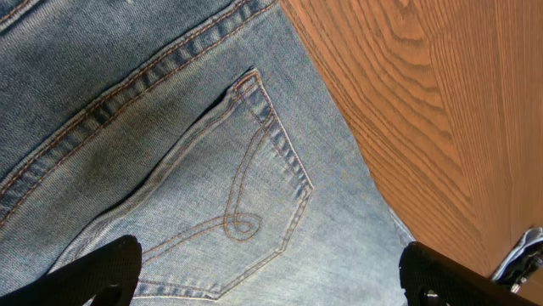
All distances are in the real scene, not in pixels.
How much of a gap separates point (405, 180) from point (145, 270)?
0.874 feet

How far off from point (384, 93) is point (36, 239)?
251 millimetres

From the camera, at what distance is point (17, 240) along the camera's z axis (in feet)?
0.45

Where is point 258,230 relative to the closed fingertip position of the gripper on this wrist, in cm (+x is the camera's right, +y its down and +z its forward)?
(-1.0, 2.7, 12.5)

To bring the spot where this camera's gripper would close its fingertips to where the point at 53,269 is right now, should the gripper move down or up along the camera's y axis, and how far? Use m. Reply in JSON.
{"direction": "down", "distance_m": 0.031}

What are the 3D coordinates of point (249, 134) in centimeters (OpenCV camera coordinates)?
(-1.5, -1.3, 17.9)

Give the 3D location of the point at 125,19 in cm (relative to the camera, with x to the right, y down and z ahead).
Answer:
(-6.6, -6.0, 12.2)

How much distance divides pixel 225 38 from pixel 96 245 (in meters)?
0.14

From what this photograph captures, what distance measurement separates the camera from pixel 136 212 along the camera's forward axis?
163 millimetres

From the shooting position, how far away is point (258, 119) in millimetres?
178

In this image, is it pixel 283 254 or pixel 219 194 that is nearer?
pixel 219 194

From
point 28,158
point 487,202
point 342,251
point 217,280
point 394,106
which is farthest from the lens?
point 487,202

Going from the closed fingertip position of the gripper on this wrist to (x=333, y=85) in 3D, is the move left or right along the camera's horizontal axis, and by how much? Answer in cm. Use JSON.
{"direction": "right", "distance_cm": 4.5}

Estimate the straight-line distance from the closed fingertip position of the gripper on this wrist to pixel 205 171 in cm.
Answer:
9.2

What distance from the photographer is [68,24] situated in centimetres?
11.3

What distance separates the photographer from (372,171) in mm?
265

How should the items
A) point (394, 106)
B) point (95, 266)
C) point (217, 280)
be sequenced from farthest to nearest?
point (394, 106), point (217, 280), point (95, 266)

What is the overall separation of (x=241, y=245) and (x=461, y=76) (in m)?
0.27

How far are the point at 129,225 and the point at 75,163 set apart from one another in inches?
1.92

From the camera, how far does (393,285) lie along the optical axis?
1.359 feet

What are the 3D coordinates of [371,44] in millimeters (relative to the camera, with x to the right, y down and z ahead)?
(72, -80, 199)

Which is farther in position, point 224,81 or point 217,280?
point 217,280

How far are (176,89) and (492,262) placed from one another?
0.86m

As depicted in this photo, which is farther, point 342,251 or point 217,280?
point 342,251

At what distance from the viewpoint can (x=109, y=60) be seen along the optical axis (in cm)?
12.6

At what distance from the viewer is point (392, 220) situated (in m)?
0.33

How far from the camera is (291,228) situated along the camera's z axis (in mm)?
239
